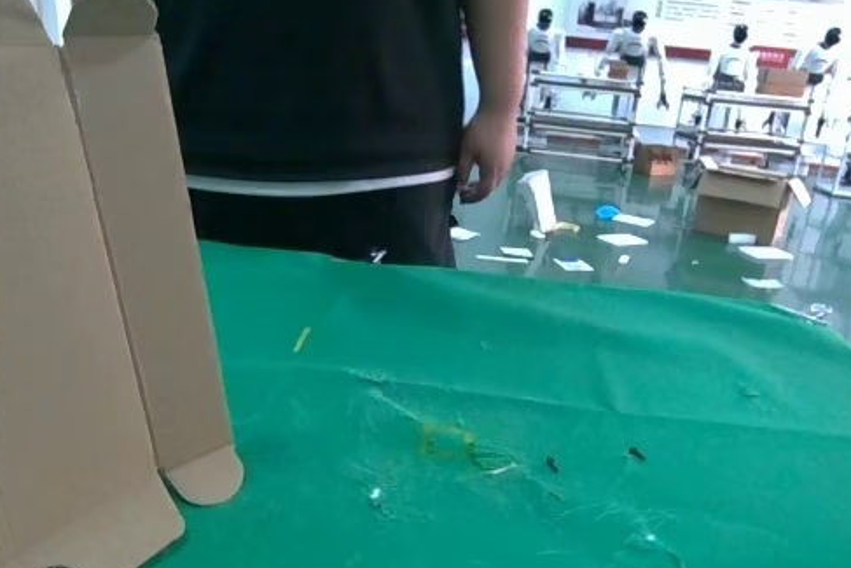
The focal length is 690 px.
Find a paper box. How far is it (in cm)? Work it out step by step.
Location: (780, 83)
Edges: (759, 80), (808, 85)
Apparent span = sqrt((808 - 759)**2 + (85 - 80)**2) = 49 px
True span ~ 40.1 cm
Depth = focal length * true span / apparent span = 690 * 40.1 / 49 = 564.7 cm
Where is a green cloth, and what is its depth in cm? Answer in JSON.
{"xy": [532, 483], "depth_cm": 43.9}
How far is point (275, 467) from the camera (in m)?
0.43
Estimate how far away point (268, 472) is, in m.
0.43
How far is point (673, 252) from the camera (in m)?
3.64
